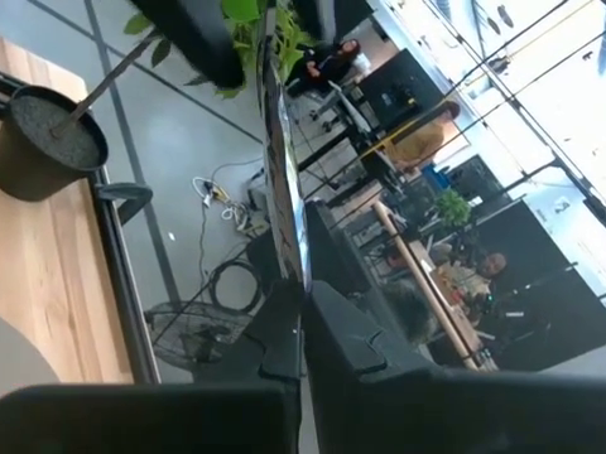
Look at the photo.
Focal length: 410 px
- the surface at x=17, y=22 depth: 1.98 meters.
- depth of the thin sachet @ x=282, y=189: 0.11 meters.
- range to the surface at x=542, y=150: 3.69 meters.
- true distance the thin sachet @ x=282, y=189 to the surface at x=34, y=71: 0.69 meters.
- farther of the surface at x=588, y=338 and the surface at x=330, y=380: The surface at x=588, y=338.
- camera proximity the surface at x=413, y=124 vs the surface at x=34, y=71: The surface at x=34, y=71.
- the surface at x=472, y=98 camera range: 3.97 meters.
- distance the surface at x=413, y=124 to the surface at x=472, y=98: 1.48 meters.
